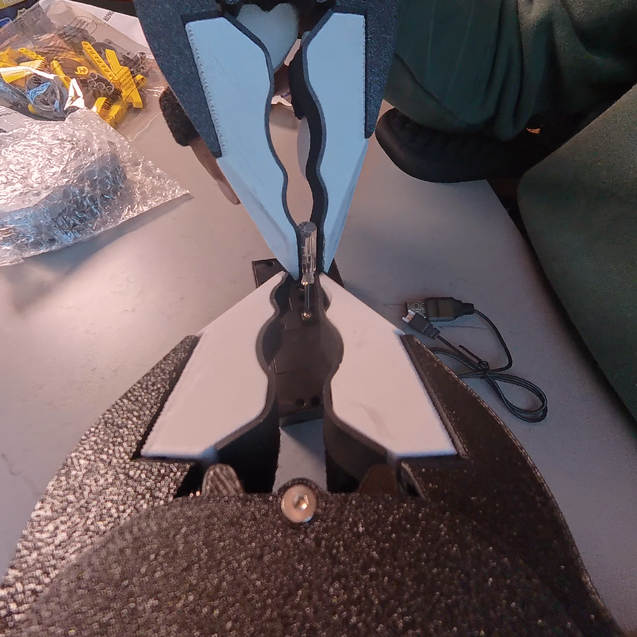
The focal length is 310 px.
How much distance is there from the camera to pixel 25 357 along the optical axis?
17.8 centimetres

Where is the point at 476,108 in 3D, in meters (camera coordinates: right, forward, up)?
(0.141, 0.276, 0.190)

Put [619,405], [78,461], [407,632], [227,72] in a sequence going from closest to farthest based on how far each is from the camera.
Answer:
1. [407,632]
2. [78,461]
3. [227,72]
4. [619,405]

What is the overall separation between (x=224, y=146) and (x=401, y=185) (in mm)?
230

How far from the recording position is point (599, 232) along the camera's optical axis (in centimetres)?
21.0

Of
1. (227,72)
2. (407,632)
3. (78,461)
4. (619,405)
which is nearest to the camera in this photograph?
(407,632)

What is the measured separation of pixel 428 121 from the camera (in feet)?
0.97

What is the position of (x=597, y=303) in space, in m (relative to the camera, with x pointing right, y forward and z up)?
(0.180, 0.206, 0.011)

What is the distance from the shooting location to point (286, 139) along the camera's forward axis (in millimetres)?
325

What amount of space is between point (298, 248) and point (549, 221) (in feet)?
0.73

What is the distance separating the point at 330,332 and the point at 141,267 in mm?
183

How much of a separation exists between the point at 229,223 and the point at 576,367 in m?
0.27

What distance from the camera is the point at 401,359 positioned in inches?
3.51

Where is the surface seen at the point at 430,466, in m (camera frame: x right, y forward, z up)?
(0.022, 0.064, -0.029)

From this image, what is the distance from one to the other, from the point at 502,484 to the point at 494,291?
21.2cm

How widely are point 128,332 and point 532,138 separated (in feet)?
1.42

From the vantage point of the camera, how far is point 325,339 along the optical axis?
111 millimetres

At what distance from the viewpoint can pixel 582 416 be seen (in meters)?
0.20

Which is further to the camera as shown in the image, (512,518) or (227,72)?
(227,72)

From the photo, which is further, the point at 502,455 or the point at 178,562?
the point at 502,455

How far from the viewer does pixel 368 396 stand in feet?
0.26

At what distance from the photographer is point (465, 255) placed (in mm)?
258
